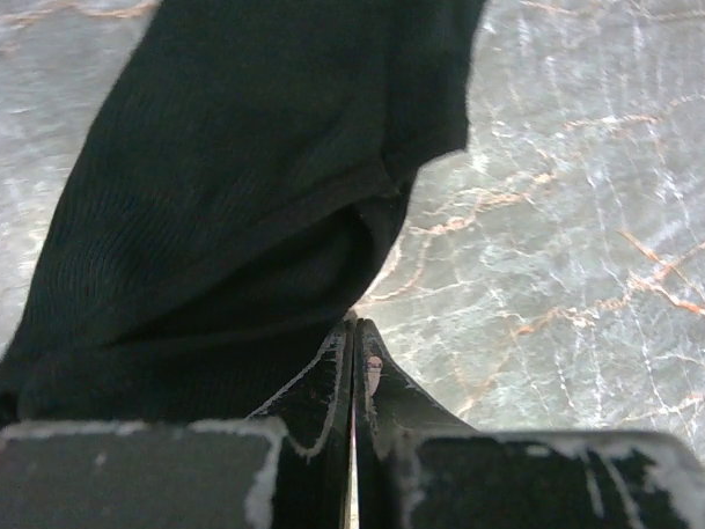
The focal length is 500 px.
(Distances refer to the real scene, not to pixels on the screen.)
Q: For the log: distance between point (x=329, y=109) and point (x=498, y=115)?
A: 5.5 centimeters.
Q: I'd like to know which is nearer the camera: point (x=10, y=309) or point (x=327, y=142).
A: Point (x=10, y=309).
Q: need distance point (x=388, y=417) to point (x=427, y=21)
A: 12.1 centimeters.
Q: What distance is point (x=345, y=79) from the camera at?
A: 14.9 centimeters.
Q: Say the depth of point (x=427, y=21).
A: 14.9 centimeters.
